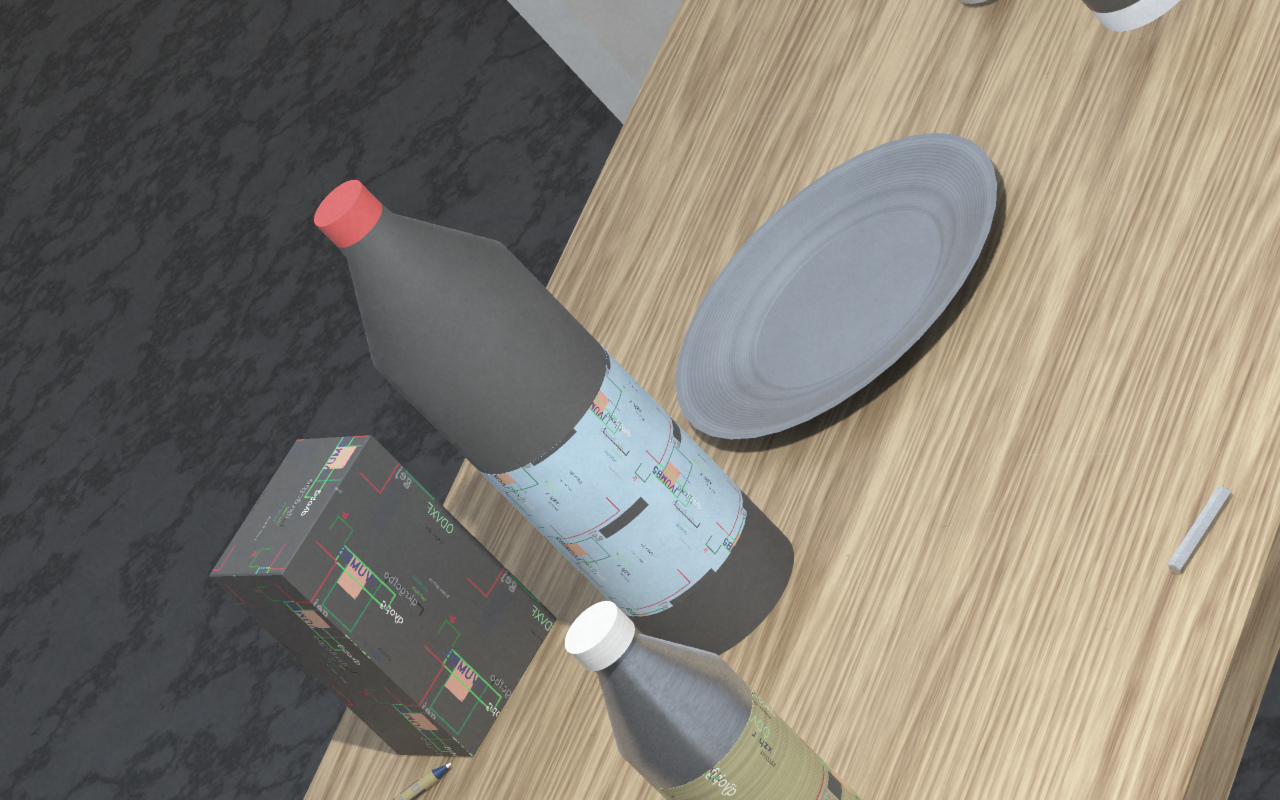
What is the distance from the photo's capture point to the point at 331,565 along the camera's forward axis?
260.3cm

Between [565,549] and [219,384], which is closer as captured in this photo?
[565,549]

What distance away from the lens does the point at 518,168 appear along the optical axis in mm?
5148

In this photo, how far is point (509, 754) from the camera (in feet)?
8.645

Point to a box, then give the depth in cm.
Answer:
(384, 596), 262.4 cm

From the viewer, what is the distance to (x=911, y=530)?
252.9 centimetres

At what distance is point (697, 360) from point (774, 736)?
19.25 inches

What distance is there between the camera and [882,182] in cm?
275.9

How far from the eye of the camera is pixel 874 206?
2.757 meters

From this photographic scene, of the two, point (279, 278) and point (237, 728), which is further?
point (279, 278)

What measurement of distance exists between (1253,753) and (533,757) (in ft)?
3.991

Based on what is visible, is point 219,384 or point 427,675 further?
point 219,384

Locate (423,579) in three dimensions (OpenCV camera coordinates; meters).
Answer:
(-0.113, 0.094, 2.640)

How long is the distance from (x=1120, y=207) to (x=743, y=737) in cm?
45.5

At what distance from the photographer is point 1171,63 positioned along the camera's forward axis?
2.668 meters

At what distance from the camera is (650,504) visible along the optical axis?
251.8 centimetres

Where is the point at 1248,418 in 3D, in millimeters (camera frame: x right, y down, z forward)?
(290, 9, 2404)

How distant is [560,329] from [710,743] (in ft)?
0.963
